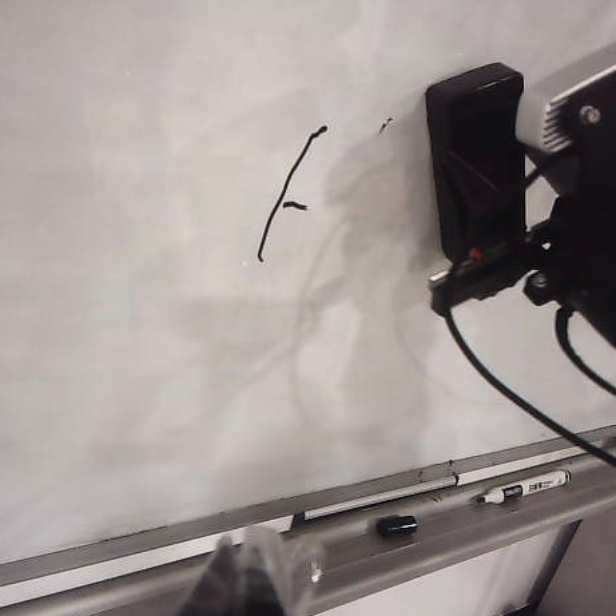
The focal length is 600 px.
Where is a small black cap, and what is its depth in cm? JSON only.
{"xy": [397, 527], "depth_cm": 53.0}
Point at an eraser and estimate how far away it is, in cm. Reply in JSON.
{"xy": [475, 162], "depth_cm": 36.6}
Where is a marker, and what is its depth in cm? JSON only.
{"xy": [525, 485], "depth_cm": 62.0}
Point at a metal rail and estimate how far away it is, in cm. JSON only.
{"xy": [124, 563], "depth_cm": 41.9}
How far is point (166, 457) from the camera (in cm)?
40.1
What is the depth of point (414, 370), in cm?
48.8
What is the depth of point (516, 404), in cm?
58.5
